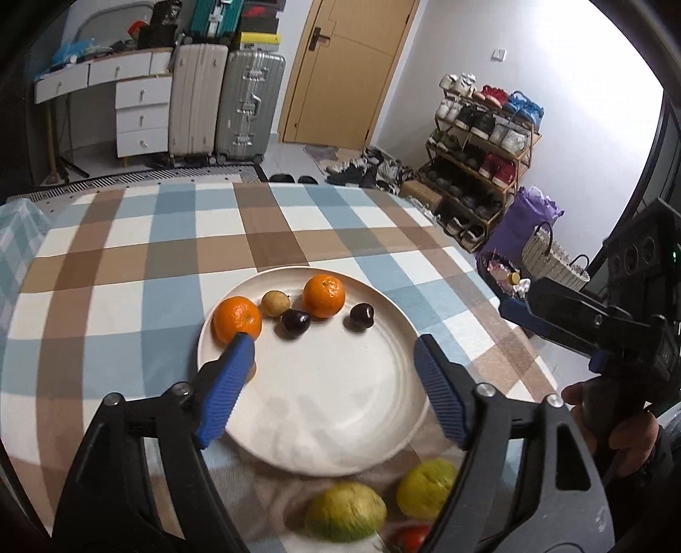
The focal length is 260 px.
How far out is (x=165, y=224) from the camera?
13.26 inches

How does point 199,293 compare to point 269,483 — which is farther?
point 199,293

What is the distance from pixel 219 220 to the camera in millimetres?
380

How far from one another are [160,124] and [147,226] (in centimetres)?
157.2

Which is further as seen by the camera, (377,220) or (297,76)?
(297,76)

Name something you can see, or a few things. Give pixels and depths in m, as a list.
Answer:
- checked tabletop (128,272): 0.254 m
- small tan fruit (275,303): 0.261 m
- dark plum (295,321): 0.253 m
- white plate (396,430): 0.199 m

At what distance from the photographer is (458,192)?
1699 millimetres

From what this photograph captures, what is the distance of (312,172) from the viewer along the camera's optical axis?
208.7cm

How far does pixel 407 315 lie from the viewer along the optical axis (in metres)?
0.340

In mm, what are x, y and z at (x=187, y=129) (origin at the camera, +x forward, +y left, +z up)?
(1416, 1006, 938)

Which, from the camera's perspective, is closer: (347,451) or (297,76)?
(347,451)

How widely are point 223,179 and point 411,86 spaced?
2161 millimetres

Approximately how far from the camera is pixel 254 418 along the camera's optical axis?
0.189 metres

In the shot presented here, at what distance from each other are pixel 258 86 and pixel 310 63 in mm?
878

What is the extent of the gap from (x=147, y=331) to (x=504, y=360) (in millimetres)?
471

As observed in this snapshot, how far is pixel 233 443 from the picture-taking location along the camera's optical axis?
169 millimetres

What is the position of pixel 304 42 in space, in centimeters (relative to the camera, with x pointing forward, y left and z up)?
(169.9, 26.9, 201.2)

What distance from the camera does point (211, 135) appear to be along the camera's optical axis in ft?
5.064
